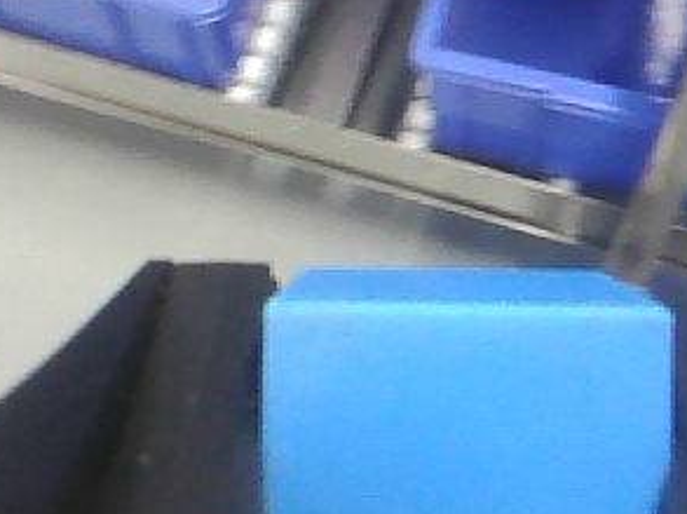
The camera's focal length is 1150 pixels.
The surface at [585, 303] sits ten centimetres from the camera.
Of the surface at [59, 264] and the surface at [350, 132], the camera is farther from the surface at [59, 264].
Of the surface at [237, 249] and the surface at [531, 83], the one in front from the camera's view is the surface at [531, 83].
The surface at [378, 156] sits one hundred six centimetres from the camera.
